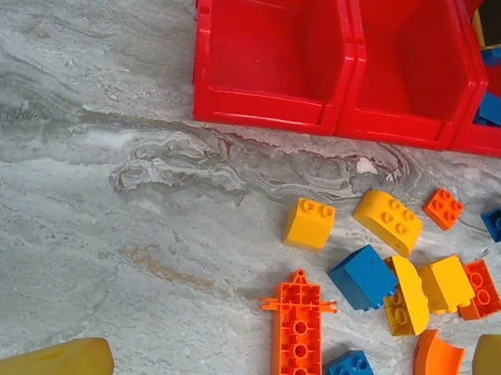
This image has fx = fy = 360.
Q: Suppose the picture is drawn on a screen starting at its top row. Which shows up first, the small blue brick at <362, 276> or the orange brick at <444, 209>?
A: the orange brick
Q: If someone meant to list the orange brick at <444, 209> and the small blue brick at <362, 276> from right to left but mistakenly went left to right, which would they name first, the small blue brick at <362, 276> or the orange brick at <444, 209>?
A: the small blue brick
Q: If you covered the half of the photo that doesn't show the small blue brick at <362, 276>, which half would stay visible, left or right?
A: right
Q: Trimming the image from the bottom edge upward, which of the orange brick at <444, 209> or the small blue brick at <362, 276> stays visible longer?
A: the orange brick
Q: Turning the camera which way, left or right, would fail to move the orange brick at <444, 209> toward the centre of the frame?
A: left
